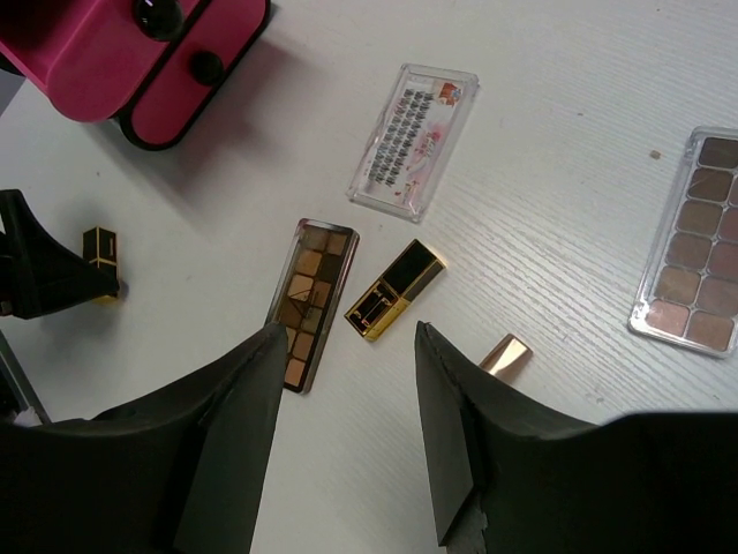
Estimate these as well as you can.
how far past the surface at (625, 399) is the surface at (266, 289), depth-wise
11.5 cm.

